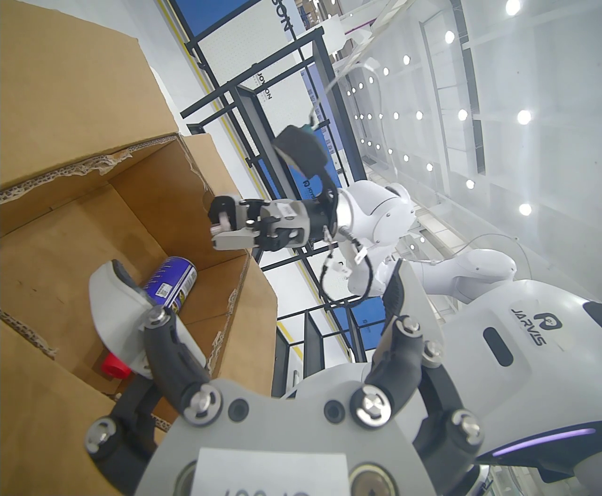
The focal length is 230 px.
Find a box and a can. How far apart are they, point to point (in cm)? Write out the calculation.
Box: at (109, 128), depth ≈ 19.6 cm
Can: at (170, 284), depth ≈ 33.9 cm
Gap in the image plane ≈ 16.4 cm
Depth gap = 33.9 − 19.6 = 14.3 cm
Total distance = √(gap in the image plane² + depth gap²) = √(16.4² + 14.3²) = 21.8 cm
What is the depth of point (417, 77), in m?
4.26
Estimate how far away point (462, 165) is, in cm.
440.1
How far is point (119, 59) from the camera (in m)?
0.22
